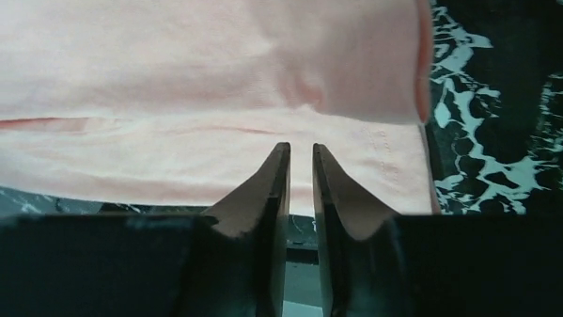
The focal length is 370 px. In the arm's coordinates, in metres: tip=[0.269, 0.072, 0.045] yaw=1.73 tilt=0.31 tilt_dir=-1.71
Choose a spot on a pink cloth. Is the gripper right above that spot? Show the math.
Pink cloth: at (195, 21)
Where the gripper would land: (320, 100)
Offset right in the image ≈ -0.061 m
Offset up in the image ≈ 0.029 m
Image right, in the arm's axes = (cos(yaw), sin(yaw)) = (cos(1.73), sin(1.73)) = (-0.159, 0.987)
Image up, in the arm's axes = (-sin(yaw), cos(yaw)) = (-0.987, -0.159)
Move = offset right × image right + offset up × image up = -0.061 × (-0.159, 0.987) + 0.029 × (-0.987, -0.159) = (-0.019, -0.065) m
New position = tip + move = (0.269, 0.072) + (-0.019, -0.065) = (0.250, 0.007) m
Distance to move = √((-0.019)² + (-0.065)²) = 0.068 m
Lined up (within 0.02 m)? 0.068 ≥ 0.02, so no
